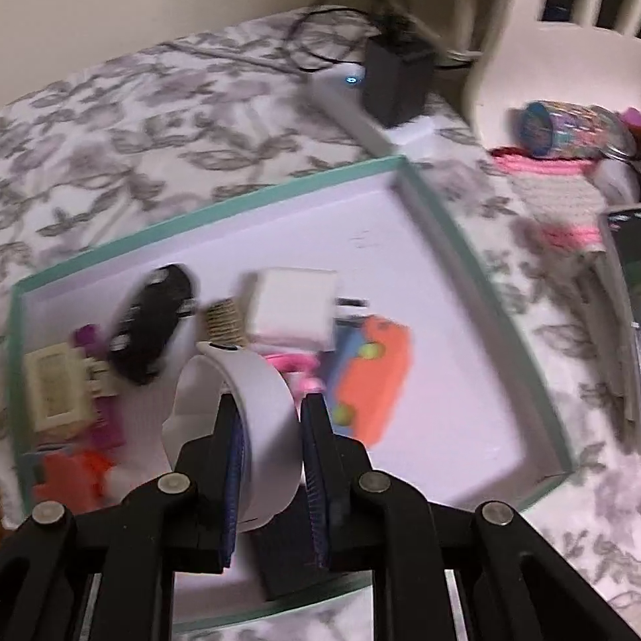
In which direction, right or left, would the black toy car travel across the frame if it were taken away from the middle?
A. right B. left
Answer: B.
To keep a tool well away from the white power strip, on which side of the black toy car should it wait, right or left in the image?
A. right B. left
Answer: B.
